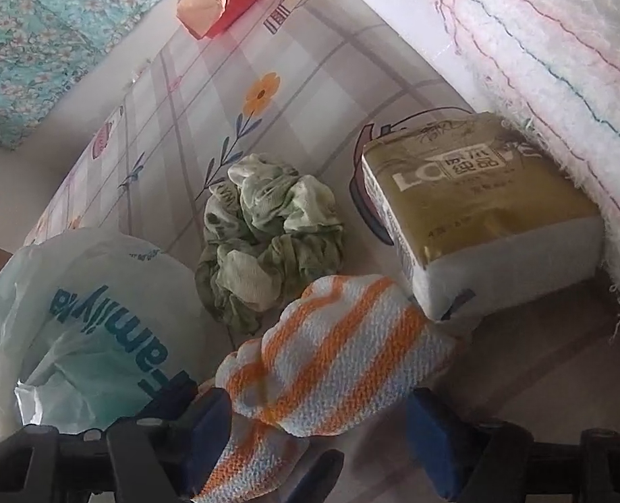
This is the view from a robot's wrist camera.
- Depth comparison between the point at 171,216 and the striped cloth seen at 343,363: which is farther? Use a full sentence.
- Between the striped cloth seen at 343,363 and the point at 171,216, the one that lies farther from the camera is the point at 171,216.
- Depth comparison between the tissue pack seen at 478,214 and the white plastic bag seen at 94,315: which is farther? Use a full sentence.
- Between the white plastic bag seen at 94,315 and the tissue pack seen at 478,214, the one that lies farther from the camera is the white plastic bag.
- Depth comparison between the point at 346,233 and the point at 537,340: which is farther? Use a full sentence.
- Between the point at 537,340 and the point at 346,233, the one that lies farther from the camera is the point at 346,233.
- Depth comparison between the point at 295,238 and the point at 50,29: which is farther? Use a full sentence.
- Between the point at 50,29 and the point at 295,238, the one that lies farther from the camera is the point at 50,29.
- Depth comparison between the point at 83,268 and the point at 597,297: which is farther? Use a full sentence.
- Between the point at 597,297 and the point at 83,268, the one that lies farther from the camera is the point at 83,268.
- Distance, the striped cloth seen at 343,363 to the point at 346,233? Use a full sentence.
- The striped cloth seen at 343,363 and the point at 346,233 sit about 0.101 m from each other.
